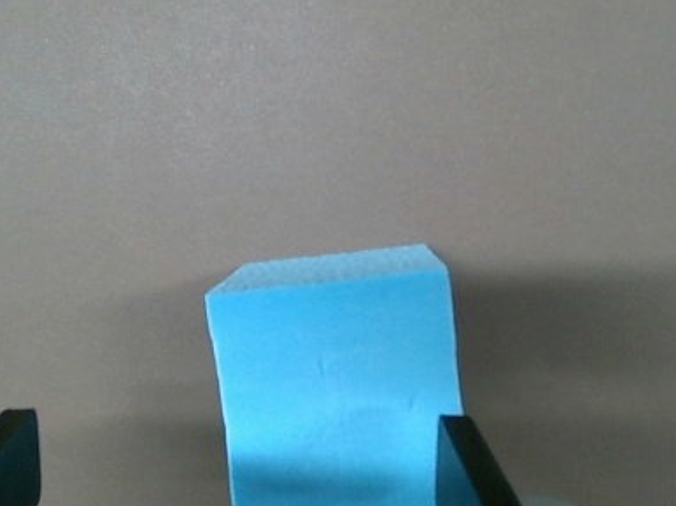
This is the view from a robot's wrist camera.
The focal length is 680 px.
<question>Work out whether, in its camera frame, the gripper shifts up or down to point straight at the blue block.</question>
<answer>Up, in its own frame.</answer>
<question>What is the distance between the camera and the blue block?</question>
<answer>Roughly 15.8cm from the viewpoint.</answer>
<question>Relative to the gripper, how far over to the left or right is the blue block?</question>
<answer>For the blue block: 2.2cm right.</answer>
